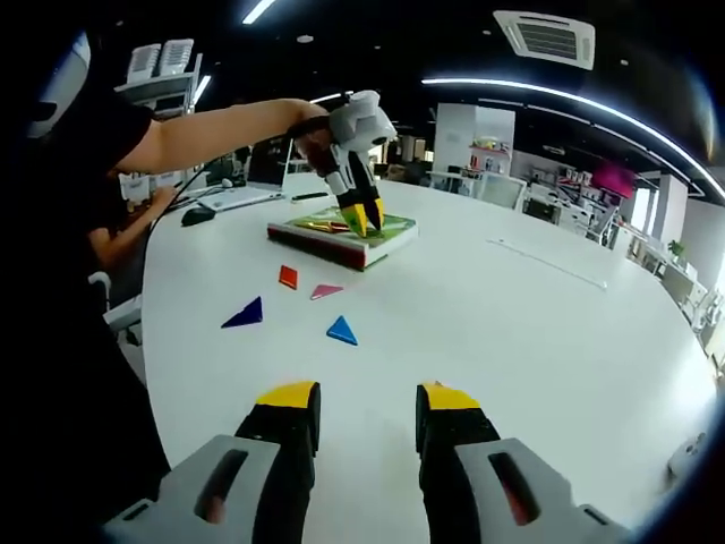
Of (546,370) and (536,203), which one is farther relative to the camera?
(536,203)

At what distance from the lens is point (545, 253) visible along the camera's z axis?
17.46 inches

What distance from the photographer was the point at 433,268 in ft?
1.109

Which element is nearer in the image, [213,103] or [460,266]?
[460,266]

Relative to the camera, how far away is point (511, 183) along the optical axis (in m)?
1.755

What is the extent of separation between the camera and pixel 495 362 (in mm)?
180

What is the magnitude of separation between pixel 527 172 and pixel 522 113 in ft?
4.536

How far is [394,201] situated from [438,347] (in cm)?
64.4

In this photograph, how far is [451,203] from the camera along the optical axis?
834 mm

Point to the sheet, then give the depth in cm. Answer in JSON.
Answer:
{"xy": [392, 230], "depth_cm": 39.9}

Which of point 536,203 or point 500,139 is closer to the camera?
point 536,203

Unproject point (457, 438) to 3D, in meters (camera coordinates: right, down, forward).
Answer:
(0.030, 0.055, 0.063)

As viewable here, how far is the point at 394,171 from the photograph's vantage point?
4786 mm

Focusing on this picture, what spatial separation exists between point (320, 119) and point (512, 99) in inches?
201.99

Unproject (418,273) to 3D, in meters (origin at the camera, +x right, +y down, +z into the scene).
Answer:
(0.070, -0.001, 0.320)

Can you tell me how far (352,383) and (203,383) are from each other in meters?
0.120

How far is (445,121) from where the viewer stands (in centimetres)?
399.0

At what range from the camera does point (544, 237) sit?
56.1cm
